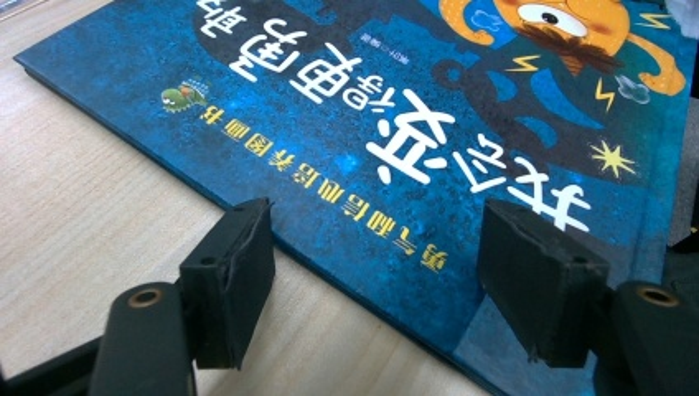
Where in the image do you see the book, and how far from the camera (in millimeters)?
[396, 124], 136 millimeters

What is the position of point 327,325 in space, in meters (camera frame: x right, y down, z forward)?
(-0.007, 0.043, 0.118)

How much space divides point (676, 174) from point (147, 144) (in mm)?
203

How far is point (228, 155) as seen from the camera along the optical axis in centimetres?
10.1

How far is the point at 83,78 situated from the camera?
12.2cm

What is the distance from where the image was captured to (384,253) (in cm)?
9.6

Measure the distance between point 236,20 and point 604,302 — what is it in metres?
0.176

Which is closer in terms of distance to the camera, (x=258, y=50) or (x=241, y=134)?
(x=241, y=134)

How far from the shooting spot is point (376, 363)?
0.379 ft

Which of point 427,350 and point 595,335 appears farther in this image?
point 427,350

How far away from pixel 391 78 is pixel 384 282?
10.2cm

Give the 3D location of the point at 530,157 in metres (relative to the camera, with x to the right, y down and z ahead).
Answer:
(0.073, -0.016, 0.143)

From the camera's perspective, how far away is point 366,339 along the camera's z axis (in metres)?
0.119

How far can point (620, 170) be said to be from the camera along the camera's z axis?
0.149 m

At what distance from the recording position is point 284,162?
10.3 centimetres

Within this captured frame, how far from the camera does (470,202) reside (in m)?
0.117

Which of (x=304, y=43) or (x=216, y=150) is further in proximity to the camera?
(x=304, y=43)

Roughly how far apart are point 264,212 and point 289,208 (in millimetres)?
11
